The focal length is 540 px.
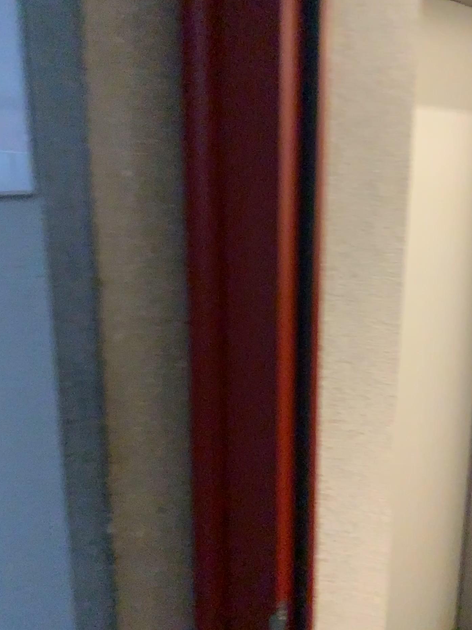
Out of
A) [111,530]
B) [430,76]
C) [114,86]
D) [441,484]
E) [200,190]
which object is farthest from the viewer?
[441,484]

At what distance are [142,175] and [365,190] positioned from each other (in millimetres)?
327

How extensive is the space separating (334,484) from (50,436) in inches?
14.4

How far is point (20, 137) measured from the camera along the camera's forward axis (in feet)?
1.67

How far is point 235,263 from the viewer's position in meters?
0.49

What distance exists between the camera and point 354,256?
658 millimetres

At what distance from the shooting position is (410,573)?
166cm

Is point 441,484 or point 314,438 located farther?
point 441,484

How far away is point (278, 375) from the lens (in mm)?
519

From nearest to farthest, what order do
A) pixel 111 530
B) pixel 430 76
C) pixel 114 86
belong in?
pixel 114 86 < pixel 111 530 < pixel 430 76

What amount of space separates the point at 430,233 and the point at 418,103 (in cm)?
36

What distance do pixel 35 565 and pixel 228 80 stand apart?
57 centimetres

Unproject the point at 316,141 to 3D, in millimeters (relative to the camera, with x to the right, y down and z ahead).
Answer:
(72, -154, 477)

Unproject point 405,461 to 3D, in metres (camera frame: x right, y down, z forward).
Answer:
(0.49, 0.42, 1.56)

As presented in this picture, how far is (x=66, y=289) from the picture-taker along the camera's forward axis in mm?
482

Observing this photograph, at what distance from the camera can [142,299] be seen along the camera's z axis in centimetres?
46

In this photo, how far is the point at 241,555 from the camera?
0.55 meters

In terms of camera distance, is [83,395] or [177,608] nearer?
[83,395]

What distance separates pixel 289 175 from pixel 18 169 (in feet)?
0.86

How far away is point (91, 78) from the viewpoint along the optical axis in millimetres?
431

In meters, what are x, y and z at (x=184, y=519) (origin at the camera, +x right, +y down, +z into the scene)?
(-0.05, 0.21, 0.54)

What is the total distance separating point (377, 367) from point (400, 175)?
0.86ft

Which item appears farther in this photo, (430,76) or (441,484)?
(441,484)
